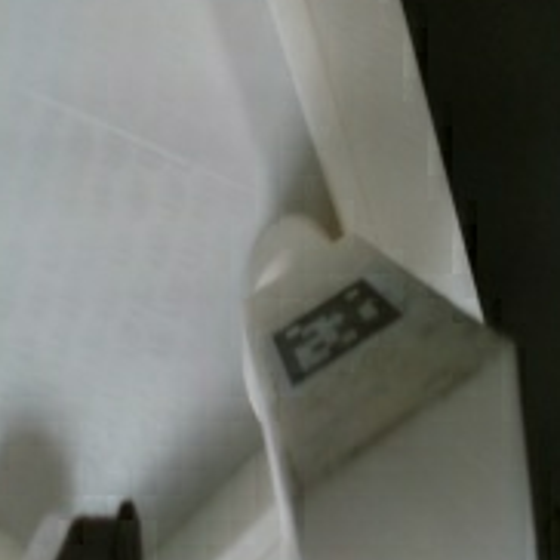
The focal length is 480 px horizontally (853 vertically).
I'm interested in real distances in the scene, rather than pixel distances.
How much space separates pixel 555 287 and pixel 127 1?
14.6 centimetres

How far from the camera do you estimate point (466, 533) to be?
0.064 m

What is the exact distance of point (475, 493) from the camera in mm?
64

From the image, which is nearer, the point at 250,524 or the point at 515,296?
the point at 250,524

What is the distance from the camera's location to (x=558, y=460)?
0.172 meters

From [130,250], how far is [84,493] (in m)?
0.049

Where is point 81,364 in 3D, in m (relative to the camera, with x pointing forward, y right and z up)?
(0.155, -0.061, -0.015)

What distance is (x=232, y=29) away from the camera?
0.469 ft

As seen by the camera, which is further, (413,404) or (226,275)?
(226,275)

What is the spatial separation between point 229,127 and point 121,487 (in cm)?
7.5

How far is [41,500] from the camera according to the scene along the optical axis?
161mm

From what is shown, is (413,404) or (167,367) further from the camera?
(167,367)

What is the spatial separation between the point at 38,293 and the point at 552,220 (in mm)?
164

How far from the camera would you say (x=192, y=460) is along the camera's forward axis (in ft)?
0.530

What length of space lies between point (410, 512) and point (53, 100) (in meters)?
0.123

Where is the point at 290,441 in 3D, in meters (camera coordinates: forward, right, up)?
(0.071, 0.002, -0.013)

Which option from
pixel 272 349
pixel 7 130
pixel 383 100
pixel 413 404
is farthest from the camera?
pixel 7 130

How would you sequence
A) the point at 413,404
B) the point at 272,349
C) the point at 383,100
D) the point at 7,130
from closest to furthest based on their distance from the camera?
the point at 413,404 < the point at 272,349 < the point at 383,100 < the point at 7,130

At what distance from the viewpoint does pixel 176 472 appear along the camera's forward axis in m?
0.162

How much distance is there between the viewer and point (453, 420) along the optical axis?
0.062 meters

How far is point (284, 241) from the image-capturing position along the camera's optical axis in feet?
0.473

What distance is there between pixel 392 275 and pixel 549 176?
92 millimetres

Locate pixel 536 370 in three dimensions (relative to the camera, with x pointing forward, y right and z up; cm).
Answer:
(16.6, 9.0, -1.8)
